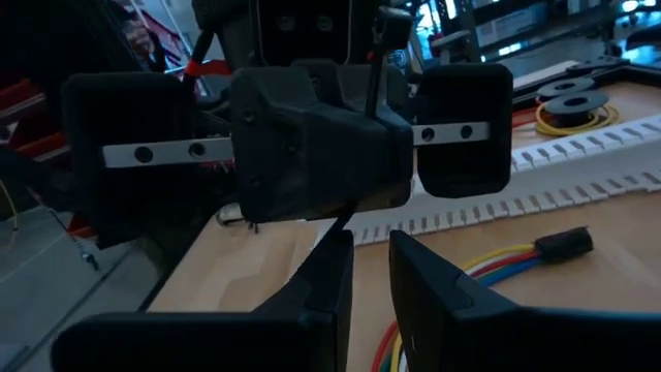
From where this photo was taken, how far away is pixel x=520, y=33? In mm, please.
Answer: 2909 mm.
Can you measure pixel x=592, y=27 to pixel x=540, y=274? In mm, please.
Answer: 3582 mm.
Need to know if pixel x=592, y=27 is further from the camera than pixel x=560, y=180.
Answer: Yes.
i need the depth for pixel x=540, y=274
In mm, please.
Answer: 262 mm.
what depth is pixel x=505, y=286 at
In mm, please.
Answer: 265 mm.
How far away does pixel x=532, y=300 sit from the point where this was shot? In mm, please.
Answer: 246 mm.
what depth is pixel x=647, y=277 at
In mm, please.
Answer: 230 mm.
